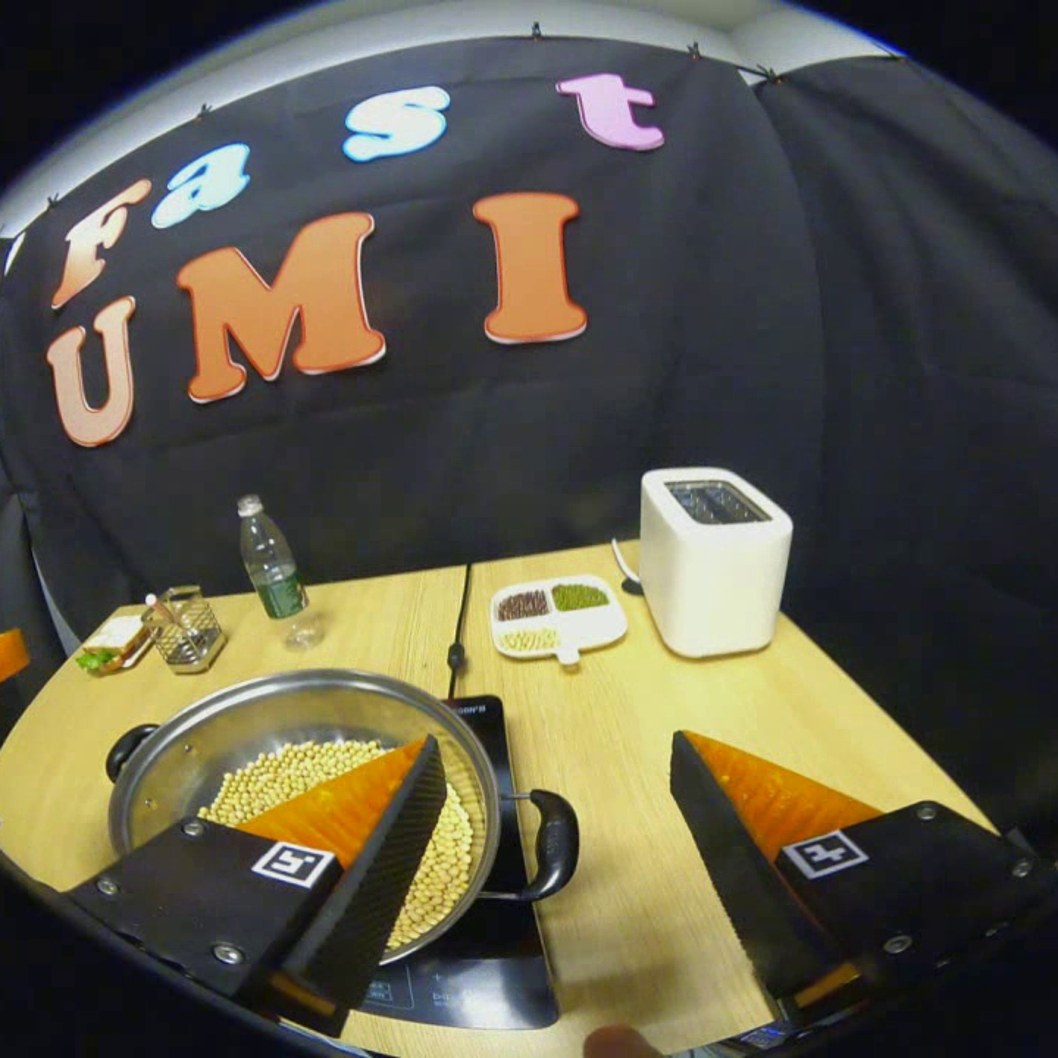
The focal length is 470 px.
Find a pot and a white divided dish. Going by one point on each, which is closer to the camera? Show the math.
Pot: at (319, 703), depth ≈ 30.3 cm
White divided dish: at (541, 629), depth ≈ 54.4 cm
Depths: 30.3 < 54.4
Answer: pot
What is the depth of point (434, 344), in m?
0.673
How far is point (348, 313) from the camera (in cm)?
62.1
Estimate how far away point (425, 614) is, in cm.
62.9
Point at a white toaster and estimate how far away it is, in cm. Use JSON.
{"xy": [711, 526], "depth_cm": 41.3}
